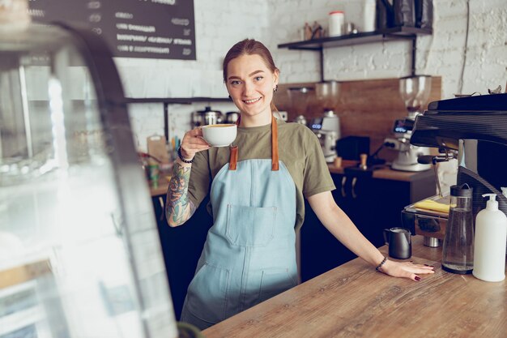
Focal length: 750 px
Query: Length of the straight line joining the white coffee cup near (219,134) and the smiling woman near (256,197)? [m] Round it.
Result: 0.4
